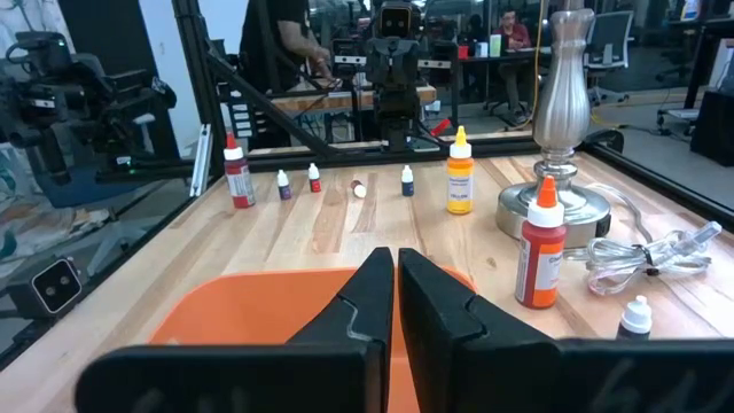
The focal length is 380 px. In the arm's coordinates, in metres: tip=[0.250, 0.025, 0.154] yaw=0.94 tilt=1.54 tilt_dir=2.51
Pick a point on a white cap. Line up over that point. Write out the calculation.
White cap: pixel (638, 311)
Where the gripper would land: below the picture
Error right in the picture ≈ 0.171 m
Error up in the picture ≈ 0.124 m
Picture right, in the arm's axes = (cos(yaw), sin(yaw)) = (cos(0.94), sin(0.94)) = (0.590, 0.808)
Picture up, in the arm's axes = (-sin(yaw), cos(yaw)) = (-0.808, 0.590)
Move = error right × picture right + error up × picture up = 0.171 × (0.590, 0.808) + 0.124 × (-0.808, 0.590) = (0.001, 0.211) m
New position = tip + move = (0.250, 0.025) + (0.001, 0.211) = (0.251, 0.236) m
Length of the move = √(0.001² + 0.211²) = 0.211 m
Lined up before moving (within 0.02 m)? 0.211 ≥ 0.02, so no
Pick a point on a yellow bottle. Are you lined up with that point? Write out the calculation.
Yellow bottle: pixel (460, 154)
Where the gripper would land: below the picture
Error right in the picture ≈ 0.104 m
Error up in the picture ≈ 0.385 m
Picture right, in the arm's axes = (cos(yaw), sin(yaw)) = (cos(0.94), sin(0.94)) = (0.590, 0.808)
Picture up, in the arm's axes = (-sin(yaw), cos(yaw)) = (-0.808, 0.590)
Move = error right × picture right + error up × picture up = 0.104 × (0.590, 0.808) + 0.385 × (-0.808, 0.590) = (-0.250, 0.311) m
New position = tip + move = (0.250, 0.025) + (-0.250, 0.311) = (0.000, 0.336) m
Length of the move = √((-0.250)² + 0.311²) = 0.399 m
Lined up (within 0.02 m)? 0.399 ≥ 0.02, so no
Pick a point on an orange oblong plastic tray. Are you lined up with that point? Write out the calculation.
Orange oblong plastic tray: pixel (248, 309)
Where the gripper would land: below the picture
Error right in the picture ≈ -0.112 m
Error up in the picture ≈ 0.137 m
Picture right, in the arm's axes = (cos(yaw), sin(yaw)) = (cos(0.94), sin(0.94)) = (0.590, 0.808)
Picture up, in the arm's axes = (-sin(yaw), cos(yaw)) = (-0.808, 0.590)
Move = error right × picture right + error up × picture up = -0.112 × (0.590, 0.808) + 0.137 × (-0.808, 0.590) = (-0.177, -0.010) m
New position = tip + move = (0.250, 0.025) + (-0.177, -0.010) = (0.073, 0.015) m
Length of the move = √((-0.177)² + (-0.010)²) = 0.177 m
Lined up (within 0.02 m)? 0.177 ≥ 0.02, so no
